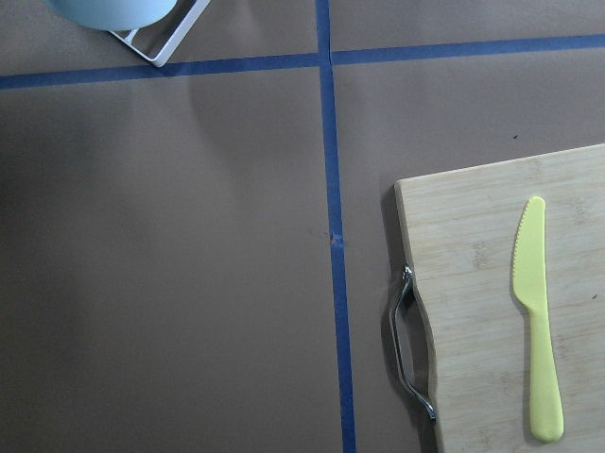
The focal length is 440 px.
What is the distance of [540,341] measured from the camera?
30.6 centimetres

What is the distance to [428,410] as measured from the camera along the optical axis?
1.039 feet

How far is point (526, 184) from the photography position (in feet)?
1.009

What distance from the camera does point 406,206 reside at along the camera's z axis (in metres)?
0.309

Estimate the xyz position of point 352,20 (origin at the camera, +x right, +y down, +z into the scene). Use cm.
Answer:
(3.6, -15.3, 32.0)

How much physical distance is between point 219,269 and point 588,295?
26.2cm

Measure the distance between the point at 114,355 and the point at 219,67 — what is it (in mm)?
224

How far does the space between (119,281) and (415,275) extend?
0.213 metres

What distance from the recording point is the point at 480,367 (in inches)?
12.16

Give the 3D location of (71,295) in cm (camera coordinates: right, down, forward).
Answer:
(-16.9, 4.9, 32.0)

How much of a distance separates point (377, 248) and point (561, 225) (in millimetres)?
128

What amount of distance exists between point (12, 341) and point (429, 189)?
32.1 centimetres

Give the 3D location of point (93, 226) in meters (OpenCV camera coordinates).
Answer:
(-0.153, -0.002, 0.320)

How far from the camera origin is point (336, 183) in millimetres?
321

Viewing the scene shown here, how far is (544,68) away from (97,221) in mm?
344

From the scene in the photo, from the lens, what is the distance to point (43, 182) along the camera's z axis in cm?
31.9

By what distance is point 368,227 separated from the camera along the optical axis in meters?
0.321

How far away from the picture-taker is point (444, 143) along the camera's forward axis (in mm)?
320
